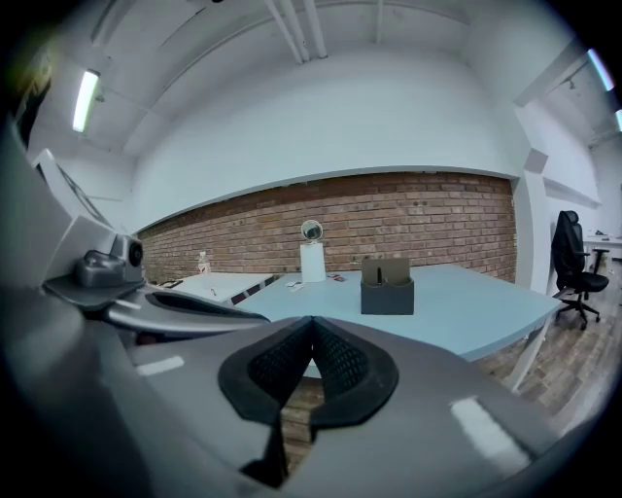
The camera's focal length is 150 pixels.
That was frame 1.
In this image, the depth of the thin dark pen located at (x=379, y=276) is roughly 0.396 meters.
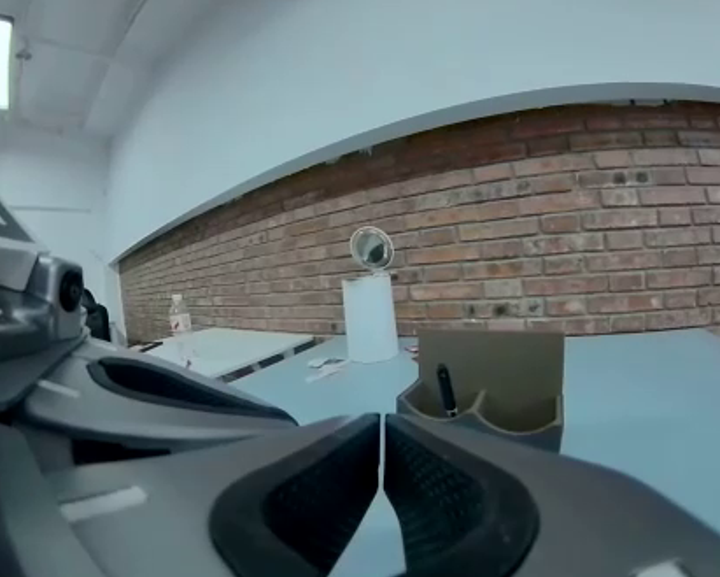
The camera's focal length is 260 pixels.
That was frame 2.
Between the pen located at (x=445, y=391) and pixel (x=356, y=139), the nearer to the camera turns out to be the pen located at (x=445, y=391).
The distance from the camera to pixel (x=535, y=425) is 0.211 meters.
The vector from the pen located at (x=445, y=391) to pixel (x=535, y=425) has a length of 0.102 meters.
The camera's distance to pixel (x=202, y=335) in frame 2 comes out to 1.254 meters.
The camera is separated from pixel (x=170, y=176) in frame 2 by 1.346 meters.
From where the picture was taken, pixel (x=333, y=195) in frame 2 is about 0.942 meters away.
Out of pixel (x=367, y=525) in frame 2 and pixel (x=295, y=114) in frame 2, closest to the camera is pixel (x=367, y=525) in frame 2.
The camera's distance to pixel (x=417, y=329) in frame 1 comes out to 0.289 meters.
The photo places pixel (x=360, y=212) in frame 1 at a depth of 0.939 meters.
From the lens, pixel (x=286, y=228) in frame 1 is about 1.057 meters away.
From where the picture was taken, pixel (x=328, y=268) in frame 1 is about 1.007 meters away.
